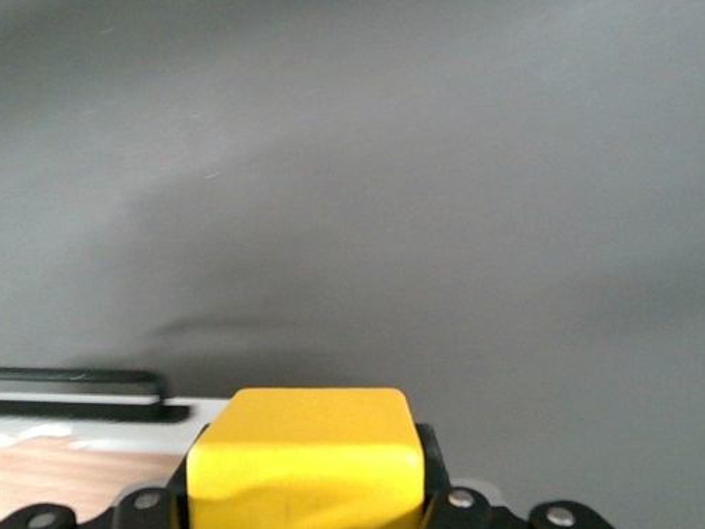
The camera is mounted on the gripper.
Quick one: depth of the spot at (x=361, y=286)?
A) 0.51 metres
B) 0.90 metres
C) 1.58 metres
A
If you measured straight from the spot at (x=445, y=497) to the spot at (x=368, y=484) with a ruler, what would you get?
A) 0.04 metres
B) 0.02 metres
B
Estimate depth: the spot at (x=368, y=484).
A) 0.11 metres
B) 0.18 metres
A
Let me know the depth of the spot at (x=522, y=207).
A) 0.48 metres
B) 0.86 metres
A
